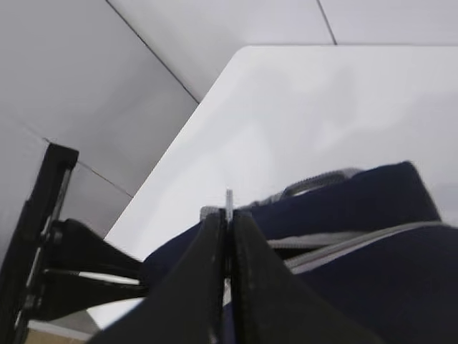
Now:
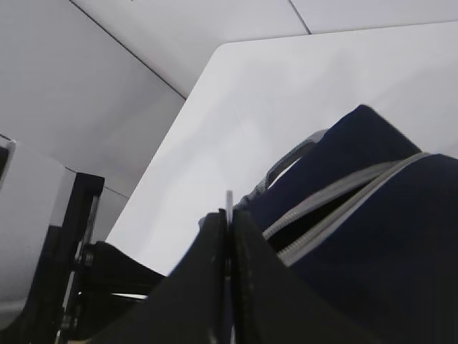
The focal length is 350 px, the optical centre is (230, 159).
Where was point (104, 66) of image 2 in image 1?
[121, 60]
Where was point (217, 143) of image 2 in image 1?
[234, 144]
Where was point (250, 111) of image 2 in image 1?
[270, 115]
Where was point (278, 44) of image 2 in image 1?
[302, 52]
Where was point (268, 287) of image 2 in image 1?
on the gripper
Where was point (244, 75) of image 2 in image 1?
[265, 79]
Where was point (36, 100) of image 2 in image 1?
[51, 88]
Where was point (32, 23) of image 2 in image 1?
[54, 11]
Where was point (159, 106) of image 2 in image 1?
[171, 105]
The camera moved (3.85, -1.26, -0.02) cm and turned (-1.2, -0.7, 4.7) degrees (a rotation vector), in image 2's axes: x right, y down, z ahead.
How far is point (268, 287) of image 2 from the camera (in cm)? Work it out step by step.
Same point in image 1: it moves with the camera, so can't triangulate
Depth by eye ≈ 7.4 cm
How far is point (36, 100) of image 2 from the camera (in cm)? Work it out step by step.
Same point in image 1: (51, 88)
Lens distortion: small
With the camera's turn undone = (51, 88) rotated by (1.2, 0.7, -4.7) degrees = (50, 96)
Parallax in x = 50 - 36 = 14 px
Pixels from centre = 50 - 230 = -180 px
Depth = (focal length × move right - pixels from centre × move ahead) / parallax = (350 × 3.85 - (-180) × (-0.02)) / 14 = (1347.5 - 3.6) / 14 = 1343.9 / 14 = 96.0 cm
